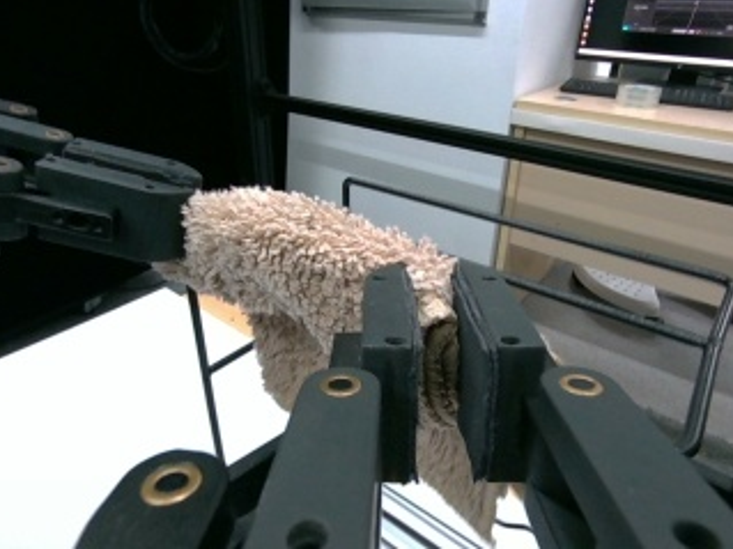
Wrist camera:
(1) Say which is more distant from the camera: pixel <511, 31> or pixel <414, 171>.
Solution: Pixel <414, 171>
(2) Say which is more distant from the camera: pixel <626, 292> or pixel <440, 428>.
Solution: Pixel <626, 292>
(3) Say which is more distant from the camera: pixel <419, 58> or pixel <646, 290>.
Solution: Pixel <646, 290>
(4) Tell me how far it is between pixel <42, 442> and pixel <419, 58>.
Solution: 1.31 metres
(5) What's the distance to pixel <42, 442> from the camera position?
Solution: 0.45 metres
